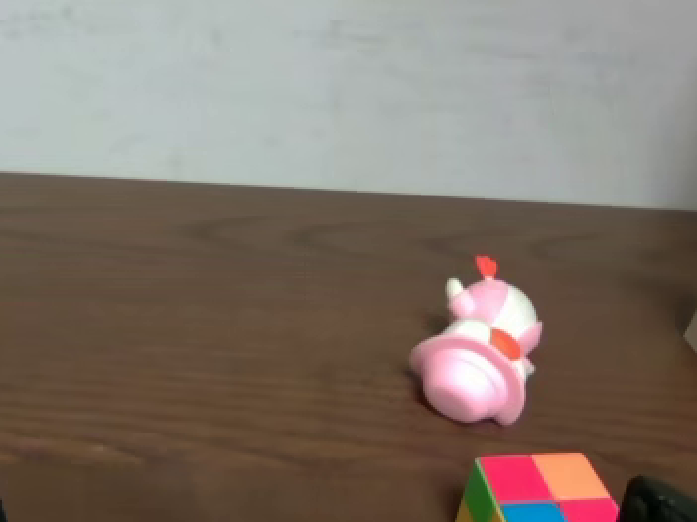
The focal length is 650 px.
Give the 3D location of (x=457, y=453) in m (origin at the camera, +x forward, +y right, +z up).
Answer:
(0.343, 0.057, -0.102)

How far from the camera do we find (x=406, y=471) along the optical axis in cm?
32.7

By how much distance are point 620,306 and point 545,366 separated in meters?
0.116

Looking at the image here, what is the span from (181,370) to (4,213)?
250 millimetres

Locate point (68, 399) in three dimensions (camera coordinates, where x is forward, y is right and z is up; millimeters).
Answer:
(337, -153, -76)

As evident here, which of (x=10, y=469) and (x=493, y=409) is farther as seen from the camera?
(x=493, y=409)

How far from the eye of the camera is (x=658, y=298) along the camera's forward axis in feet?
1.698

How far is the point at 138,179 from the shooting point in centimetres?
59.4

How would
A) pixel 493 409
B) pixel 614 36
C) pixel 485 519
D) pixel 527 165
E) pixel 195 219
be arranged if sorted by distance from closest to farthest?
pixel 485 519 → pixel 493 409 → pixel 195 219 → pixel 614 36 → pixel 527 165

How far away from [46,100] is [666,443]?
536 millimetres

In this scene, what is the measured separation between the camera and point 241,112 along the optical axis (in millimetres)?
576

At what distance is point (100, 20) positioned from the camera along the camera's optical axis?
526 millimetres

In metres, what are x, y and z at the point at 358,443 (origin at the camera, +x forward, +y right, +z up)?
(0.339, 0.004, -0.096)

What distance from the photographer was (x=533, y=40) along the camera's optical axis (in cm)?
57.6

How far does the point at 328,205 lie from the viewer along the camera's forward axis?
59.0cm

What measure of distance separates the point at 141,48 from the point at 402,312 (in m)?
0.315

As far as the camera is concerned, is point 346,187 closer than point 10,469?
No

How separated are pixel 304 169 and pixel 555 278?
24.3 cm

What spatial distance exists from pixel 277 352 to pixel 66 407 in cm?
12.7

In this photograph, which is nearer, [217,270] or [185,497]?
[185,497]

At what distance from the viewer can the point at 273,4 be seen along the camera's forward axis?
536mm

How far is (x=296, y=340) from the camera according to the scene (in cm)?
41.1

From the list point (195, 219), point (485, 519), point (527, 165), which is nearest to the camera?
point (485, 519)
